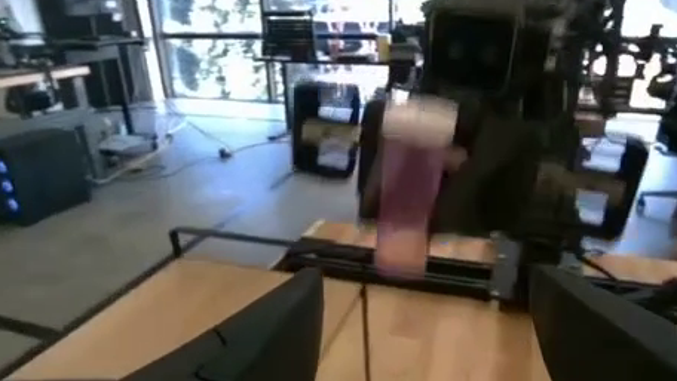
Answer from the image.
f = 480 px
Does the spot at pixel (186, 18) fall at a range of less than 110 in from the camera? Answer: Nope
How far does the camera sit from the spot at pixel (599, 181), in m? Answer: 0.218
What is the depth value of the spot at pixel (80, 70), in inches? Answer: 137.9
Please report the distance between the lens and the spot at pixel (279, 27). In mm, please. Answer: 4257
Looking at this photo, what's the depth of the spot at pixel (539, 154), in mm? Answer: 209
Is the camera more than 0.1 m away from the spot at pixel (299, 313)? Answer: Nope
